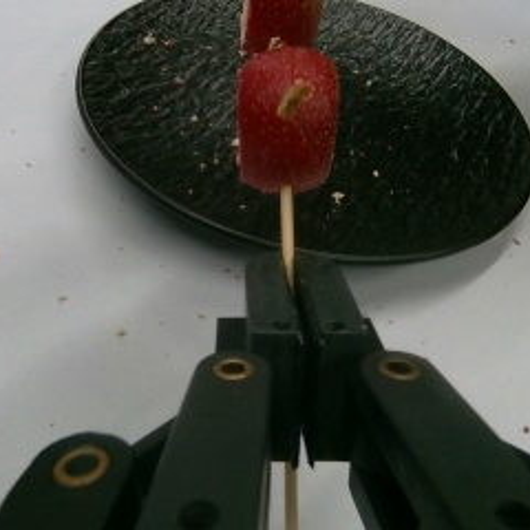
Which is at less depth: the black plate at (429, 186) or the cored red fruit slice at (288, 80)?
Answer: The cored red fruit slice, I think.
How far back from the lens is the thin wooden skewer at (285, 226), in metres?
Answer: The thin wooden skewer at (285, 226) sits about 0.100 m away.
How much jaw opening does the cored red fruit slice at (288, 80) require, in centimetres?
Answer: It's about 1.9 cm across.
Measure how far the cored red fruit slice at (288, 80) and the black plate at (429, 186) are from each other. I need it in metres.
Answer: Estimated: 0.132 m.
